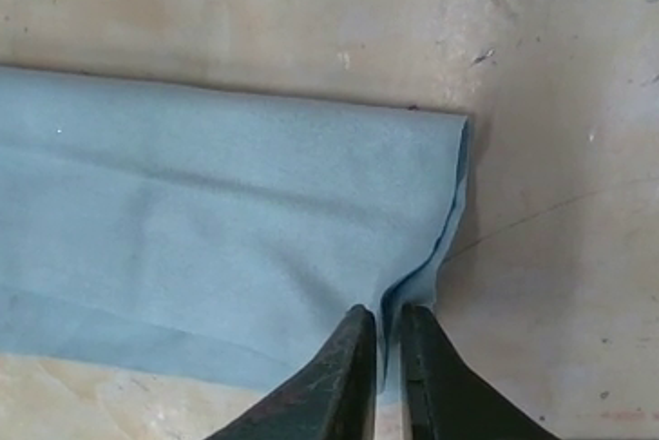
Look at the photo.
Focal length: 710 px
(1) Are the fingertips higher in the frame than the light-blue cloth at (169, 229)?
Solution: No.
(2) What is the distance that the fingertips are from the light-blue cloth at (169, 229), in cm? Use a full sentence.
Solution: From the fingertips, the distance to the light-blue cloth at (169, 229) comes to 5.6 centimeters.
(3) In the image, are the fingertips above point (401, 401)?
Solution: Yes.
